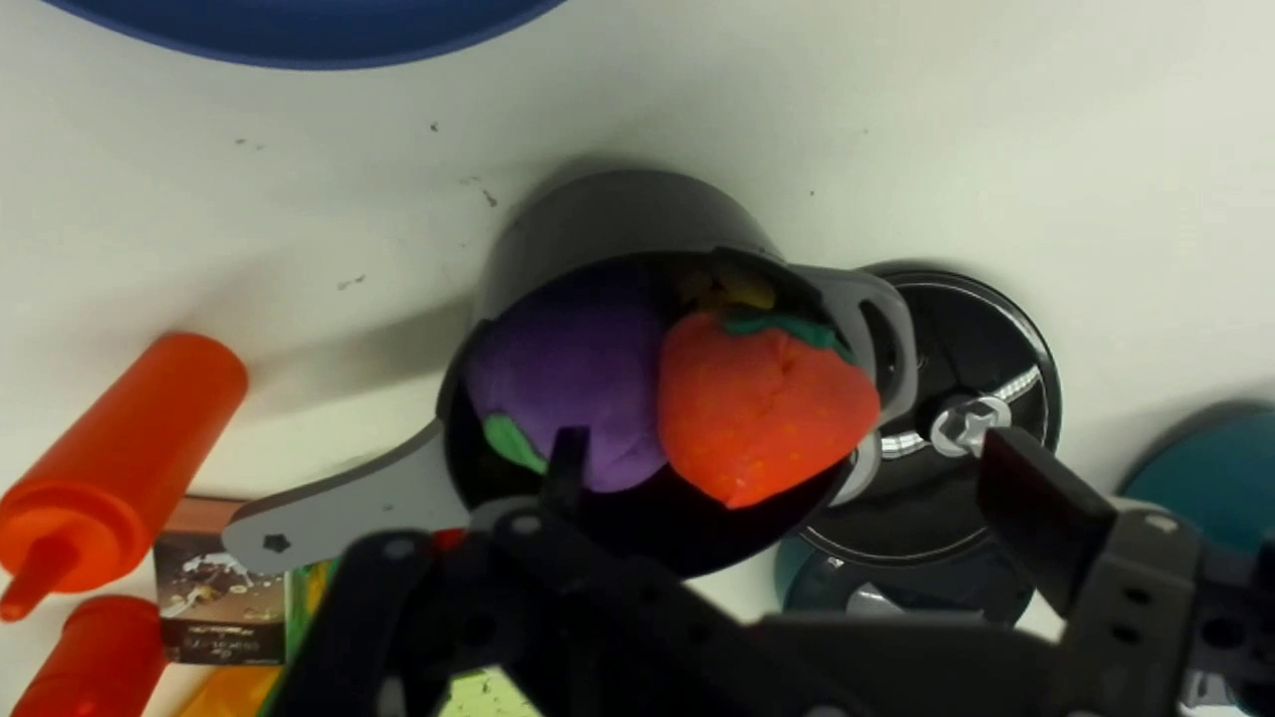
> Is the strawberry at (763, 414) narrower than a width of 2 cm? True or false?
false
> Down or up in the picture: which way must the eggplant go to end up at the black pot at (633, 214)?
up
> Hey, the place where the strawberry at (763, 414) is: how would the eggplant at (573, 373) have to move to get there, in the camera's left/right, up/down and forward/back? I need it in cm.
right 5 cm, then down 1 cm, then back 2 cm
